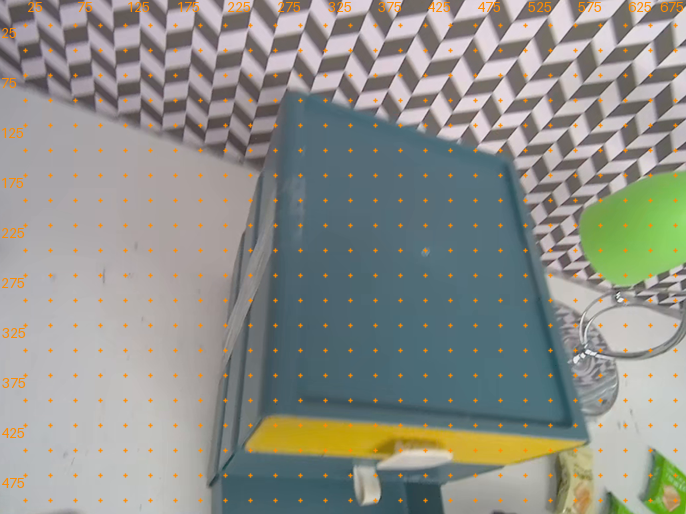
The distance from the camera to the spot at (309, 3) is 43cm.
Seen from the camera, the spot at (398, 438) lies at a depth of 24cm.
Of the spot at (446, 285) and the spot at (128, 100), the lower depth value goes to the spot at (446, 285).
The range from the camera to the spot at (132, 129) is 52cm.
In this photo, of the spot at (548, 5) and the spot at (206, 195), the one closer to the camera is the spot at (548, 5).
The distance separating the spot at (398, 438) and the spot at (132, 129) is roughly 46cm.
